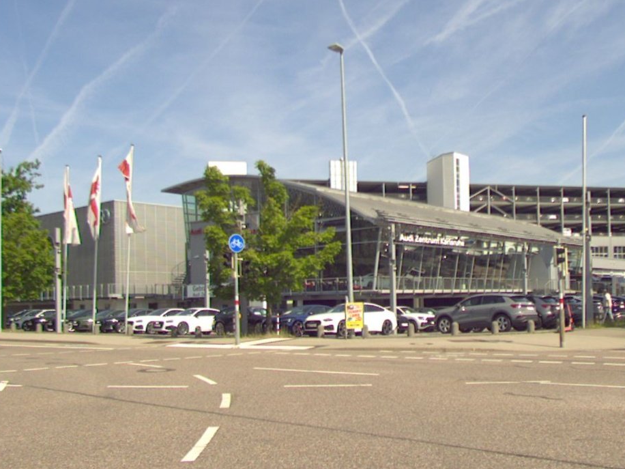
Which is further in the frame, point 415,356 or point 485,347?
point 485,347

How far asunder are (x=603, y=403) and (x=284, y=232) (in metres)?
20.0

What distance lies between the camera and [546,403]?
8831 millimetres

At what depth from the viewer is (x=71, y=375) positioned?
46.3 ft

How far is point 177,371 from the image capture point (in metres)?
14.5

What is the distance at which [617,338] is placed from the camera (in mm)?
22851

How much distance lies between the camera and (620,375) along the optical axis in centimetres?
1223

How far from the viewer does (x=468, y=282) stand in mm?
52328

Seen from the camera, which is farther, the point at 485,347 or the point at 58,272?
the point at 58,272

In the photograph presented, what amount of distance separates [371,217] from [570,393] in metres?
36.7

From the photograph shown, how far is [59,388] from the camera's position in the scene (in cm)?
1152

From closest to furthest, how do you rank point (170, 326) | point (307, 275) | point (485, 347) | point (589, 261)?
point (485, 347) < point (307, 275) < point (589, 261) < point (170, 326)

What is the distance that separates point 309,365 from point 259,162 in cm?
1302

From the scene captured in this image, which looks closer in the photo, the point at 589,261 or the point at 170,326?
the point at 589,261

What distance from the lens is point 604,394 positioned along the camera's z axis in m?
9.55

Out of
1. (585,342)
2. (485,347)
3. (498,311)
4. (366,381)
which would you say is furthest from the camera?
(498,311)

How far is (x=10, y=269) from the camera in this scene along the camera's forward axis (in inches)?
1695

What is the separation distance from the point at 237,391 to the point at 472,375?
4567 mm

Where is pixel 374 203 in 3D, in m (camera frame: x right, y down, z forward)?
(4.91, -2.37, 53.48)

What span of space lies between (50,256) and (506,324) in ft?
100

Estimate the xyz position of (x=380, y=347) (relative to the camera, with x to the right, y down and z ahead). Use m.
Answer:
(2.10, 3.37, 20.60)

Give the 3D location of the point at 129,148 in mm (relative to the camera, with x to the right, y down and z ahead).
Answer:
(-8590, -3891, 32929)

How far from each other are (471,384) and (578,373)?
2822 mm
